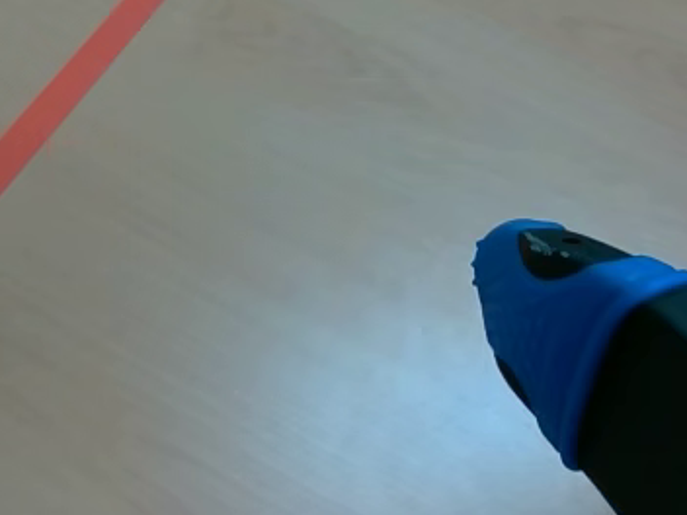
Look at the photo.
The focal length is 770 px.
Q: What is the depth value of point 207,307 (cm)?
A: 34.4
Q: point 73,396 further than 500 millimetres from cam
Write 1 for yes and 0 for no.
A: 0
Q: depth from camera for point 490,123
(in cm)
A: 42.7
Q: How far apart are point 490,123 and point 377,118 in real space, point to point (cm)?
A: 6.3
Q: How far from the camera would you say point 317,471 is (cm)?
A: 32.0
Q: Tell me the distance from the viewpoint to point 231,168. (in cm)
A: 38.1
